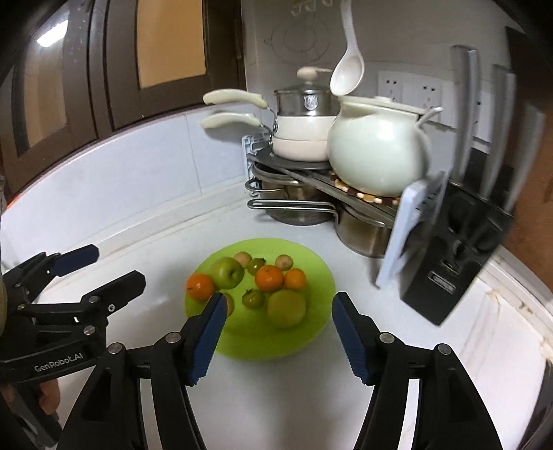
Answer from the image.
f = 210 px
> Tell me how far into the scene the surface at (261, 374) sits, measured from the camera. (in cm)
Somewhere near 21.5 cm.
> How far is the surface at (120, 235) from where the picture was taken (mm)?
It's about 400 mm away.
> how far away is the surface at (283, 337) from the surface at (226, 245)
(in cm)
I'd say 23.0 cm.
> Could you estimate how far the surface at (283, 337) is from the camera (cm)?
24.3 cm or so.
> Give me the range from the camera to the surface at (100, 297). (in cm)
Approximately 9.0 cm.
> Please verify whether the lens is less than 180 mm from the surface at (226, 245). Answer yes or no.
No.
